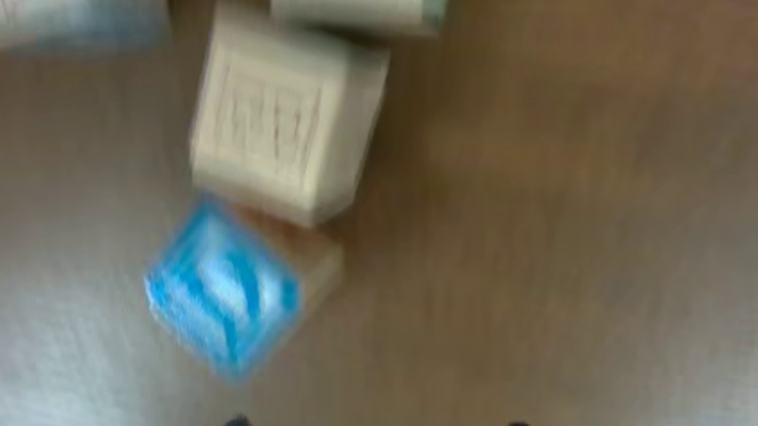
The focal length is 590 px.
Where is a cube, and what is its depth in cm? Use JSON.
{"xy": [291, 83], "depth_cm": 11.4}
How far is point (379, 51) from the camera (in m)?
0.14
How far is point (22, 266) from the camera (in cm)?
18.0
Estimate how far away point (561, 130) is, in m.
0.13
